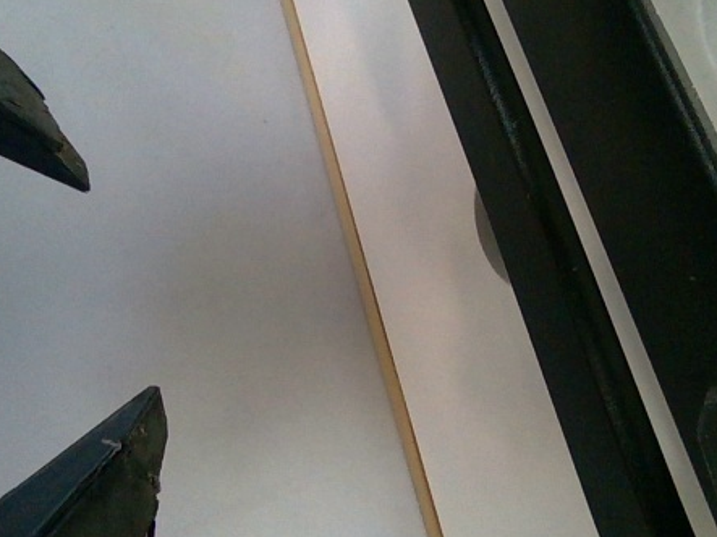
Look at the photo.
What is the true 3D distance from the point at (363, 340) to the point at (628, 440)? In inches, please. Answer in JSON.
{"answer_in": 7.0}
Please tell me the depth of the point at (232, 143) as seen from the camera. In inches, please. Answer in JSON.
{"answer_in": 10.9}
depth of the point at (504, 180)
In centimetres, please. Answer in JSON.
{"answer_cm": 10.7}
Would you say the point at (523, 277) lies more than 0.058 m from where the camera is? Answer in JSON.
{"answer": true}
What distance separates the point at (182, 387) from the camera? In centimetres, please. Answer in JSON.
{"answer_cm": 23.5}
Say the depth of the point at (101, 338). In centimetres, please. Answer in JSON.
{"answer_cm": 23.2}
